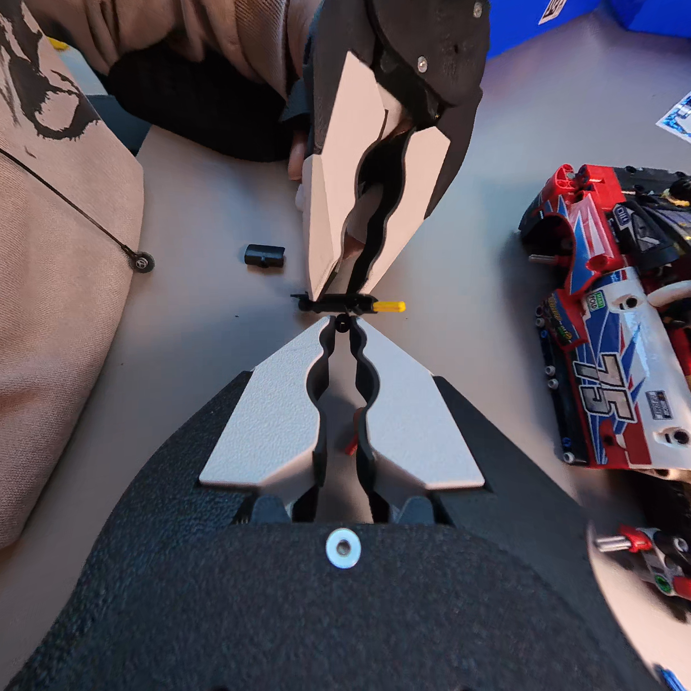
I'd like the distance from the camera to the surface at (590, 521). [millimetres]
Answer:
145 millimetres
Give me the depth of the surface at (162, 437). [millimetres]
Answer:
148 millimetres
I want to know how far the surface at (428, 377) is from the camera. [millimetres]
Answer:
94 millimetres
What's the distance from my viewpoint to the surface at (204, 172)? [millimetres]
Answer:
224 millimetres
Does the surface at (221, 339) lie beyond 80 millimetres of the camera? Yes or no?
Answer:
yes
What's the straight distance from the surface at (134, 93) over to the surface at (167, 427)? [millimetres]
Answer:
269 millimetres
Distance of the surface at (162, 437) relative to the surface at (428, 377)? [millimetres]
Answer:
137 millimetres
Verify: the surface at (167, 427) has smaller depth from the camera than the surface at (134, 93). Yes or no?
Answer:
yes
